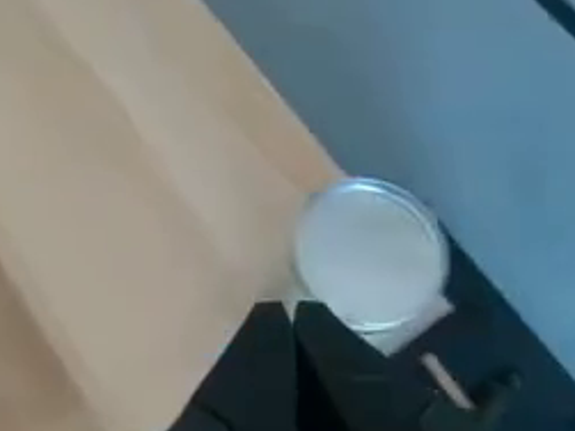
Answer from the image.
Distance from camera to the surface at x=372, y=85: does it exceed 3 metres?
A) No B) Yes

A

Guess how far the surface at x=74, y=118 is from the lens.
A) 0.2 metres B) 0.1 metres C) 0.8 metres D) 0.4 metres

D

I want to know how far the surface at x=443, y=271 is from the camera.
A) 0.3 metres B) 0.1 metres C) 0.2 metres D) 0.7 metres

A

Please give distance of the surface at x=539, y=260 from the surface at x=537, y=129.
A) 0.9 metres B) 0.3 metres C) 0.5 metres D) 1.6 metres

B

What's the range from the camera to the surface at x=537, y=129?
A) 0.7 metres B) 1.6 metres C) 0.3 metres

B

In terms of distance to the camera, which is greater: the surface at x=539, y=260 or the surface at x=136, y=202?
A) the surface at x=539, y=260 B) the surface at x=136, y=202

A

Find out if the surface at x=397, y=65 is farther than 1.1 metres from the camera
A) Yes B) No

A

